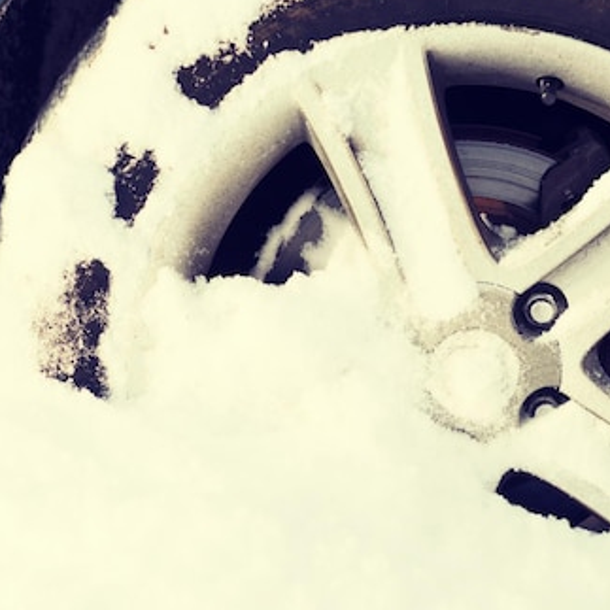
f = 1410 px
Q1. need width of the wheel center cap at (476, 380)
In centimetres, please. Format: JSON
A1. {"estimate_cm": 6.8}

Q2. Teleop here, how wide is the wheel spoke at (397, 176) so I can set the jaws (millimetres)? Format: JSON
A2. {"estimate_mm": 75}

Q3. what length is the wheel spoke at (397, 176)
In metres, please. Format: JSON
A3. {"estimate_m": 0.178}

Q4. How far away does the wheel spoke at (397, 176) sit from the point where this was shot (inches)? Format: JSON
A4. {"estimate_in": 35.9}

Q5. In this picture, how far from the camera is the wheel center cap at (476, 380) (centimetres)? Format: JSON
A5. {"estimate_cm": 92.6}

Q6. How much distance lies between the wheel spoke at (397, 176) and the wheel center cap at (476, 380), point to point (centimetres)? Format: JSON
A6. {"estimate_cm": 14.3}

